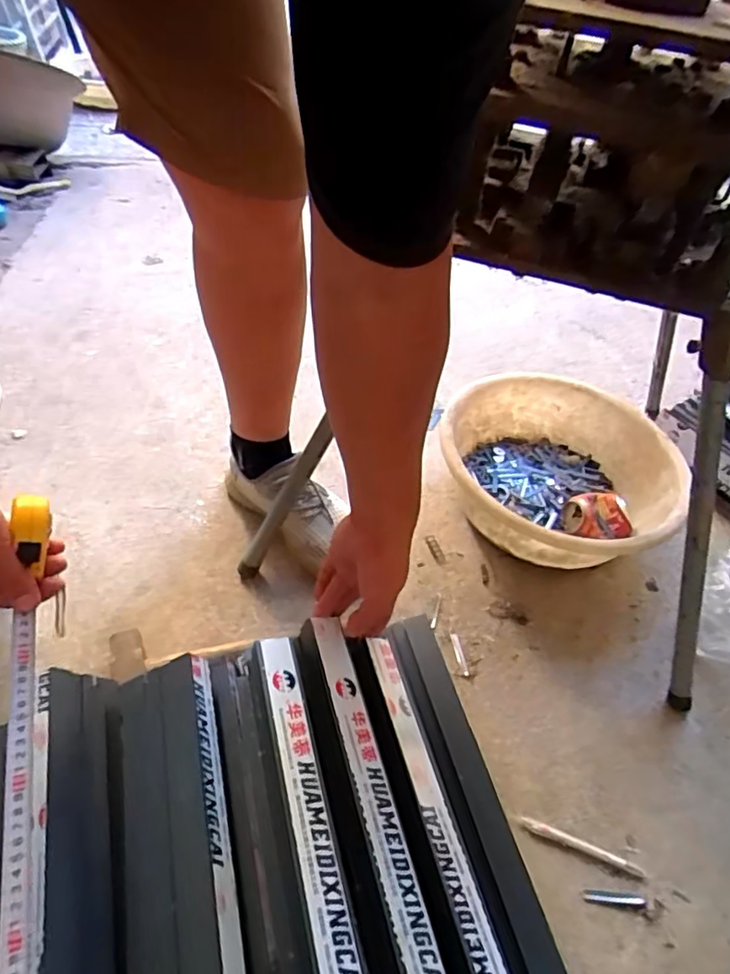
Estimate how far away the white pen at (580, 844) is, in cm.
64.0
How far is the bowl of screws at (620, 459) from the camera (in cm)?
94.1
